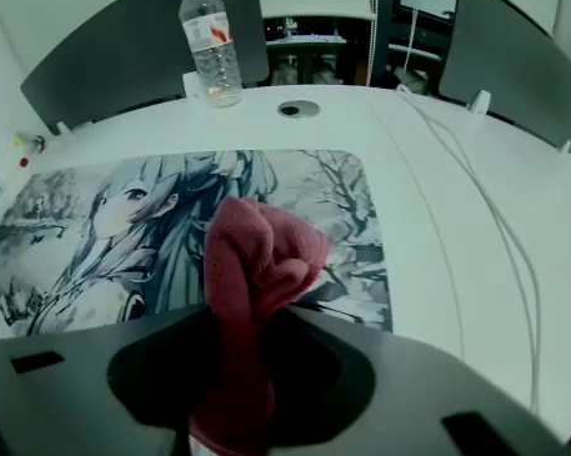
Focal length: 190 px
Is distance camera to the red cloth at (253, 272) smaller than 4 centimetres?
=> no
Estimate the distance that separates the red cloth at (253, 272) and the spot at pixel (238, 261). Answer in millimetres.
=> The distance of the red cloth at (253, 272) from the spot at pixel (238, 261) is about 10 millimetres.
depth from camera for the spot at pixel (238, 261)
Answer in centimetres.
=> The camera sees the spot at pixel (238, 261) at a depth of 9.2 centimetres.
